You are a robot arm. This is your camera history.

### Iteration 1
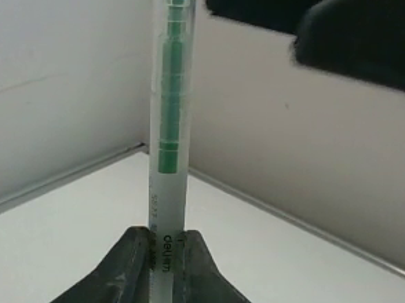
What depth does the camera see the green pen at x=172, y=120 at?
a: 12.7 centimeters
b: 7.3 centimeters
a: 12.7 centimeters
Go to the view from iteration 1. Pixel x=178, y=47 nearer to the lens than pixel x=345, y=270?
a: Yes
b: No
a: Yes

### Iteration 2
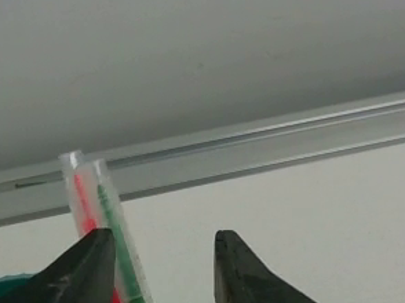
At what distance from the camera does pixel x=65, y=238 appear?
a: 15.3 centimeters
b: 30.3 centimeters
b: 30.3 centimeters
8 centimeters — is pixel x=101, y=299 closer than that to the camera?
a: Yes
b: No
b: No
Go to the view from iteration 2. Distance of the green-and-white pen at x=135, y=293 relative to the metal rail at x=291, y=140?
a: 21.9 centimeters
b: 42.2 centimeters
a: 21.9 centimeters
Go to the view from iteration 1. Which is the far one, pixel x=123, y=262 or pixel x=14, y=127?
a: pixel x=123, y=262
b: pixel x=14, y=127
b: pixel x=14, y=127
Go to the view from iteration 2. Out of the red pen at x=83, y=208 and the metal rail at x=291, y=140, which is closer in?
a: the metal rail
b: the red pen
b: the red pen
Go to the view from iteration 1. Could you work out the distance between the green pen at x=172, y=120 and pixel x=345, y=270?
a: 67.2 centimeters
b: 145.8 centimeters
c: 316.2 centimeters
a: 67.2 centimeters
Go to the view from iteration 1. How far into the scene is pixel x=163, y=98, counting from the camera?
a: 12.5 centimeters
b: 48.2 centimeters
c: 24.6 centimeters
a: 12.5 centimeters
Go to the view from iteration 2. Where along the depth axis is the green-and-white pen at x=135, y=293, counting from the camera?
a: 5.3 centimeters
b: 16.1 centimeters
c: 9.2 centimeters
b: 16.1 centimeters
